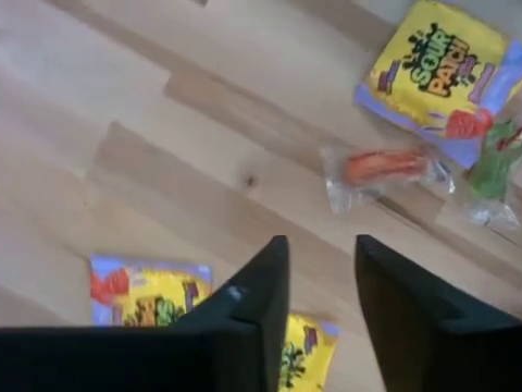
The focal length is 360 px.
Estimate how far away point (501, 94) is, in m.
0.196
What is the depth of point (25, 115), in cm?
22.2
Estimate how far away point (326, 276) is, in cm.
22.6
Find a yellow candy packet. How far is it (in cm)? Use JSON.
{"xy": [449, 71], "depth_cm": 19.5}
